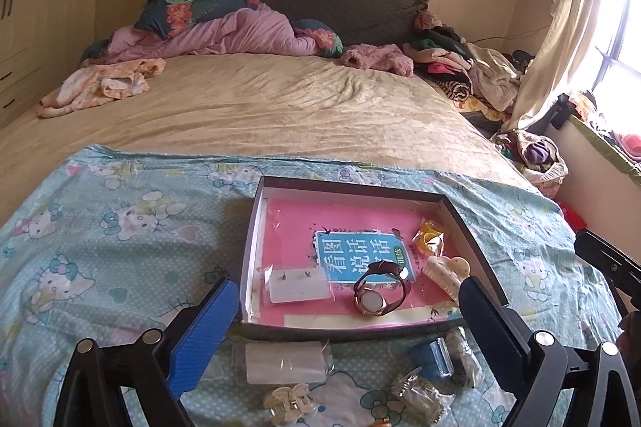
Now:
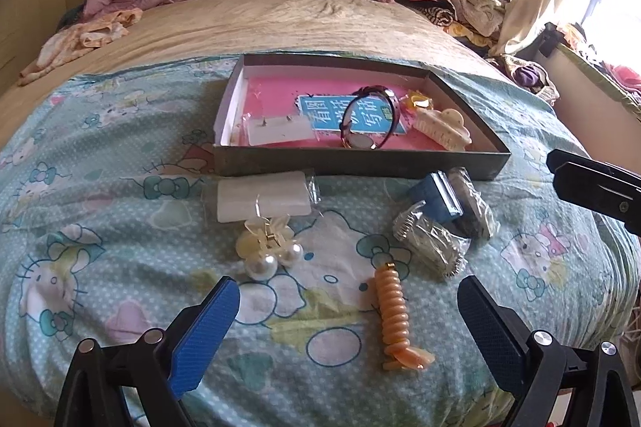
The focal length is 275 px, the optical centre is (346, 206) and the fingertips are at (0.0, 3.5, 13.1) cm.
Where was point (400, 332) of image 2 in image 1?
out of view
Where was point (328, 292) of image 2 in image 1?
out of view
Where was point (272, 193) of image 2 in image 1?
[293, 361]
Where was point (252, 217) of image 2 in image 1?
[277, 384]
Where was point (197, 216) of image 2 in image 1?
[228, 370]
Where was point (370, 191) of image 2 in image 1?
[375, 354]
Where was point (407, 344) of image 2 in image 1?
out of view
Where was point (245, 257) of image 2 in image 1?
[270, 409]
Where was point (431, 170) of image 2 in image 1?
[431, 334]
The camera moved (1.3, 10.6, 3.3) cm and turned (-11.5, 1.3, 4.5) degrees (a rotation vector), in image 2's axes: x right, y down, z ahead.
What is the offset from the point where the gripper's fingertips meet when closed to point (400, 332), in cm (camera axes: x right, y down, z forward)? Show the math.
In image 1: out of view, so can't triangulate
Depth: about 16.1 cm
Right of the camera: about 3.5 cm
Down from the camera: about 8.2 cm
Offset = (right, down, depth) - fingertips = (3.5, 8.2, 16.1) - (0.0, 3.5, 13.1) = (3.5, 4.7, 3.0) cm
Would the fingertips close on that exact spot? no
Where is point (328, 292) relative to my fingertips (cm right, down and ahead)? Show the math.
In image 1: out of view, so can't triangulate
Depth: about 18.2 cm
Right of the camera: about -1.2 cm
Down from the camera: about 5.9 cm
Offset = (right, down, depth) - fingertips = (-1.2, 5.9, 18.2) - (0.0, 3.5, 13.1) = (-1.2, 2.4, 5.1) cm
Would the fingertips close on that exact spot? no
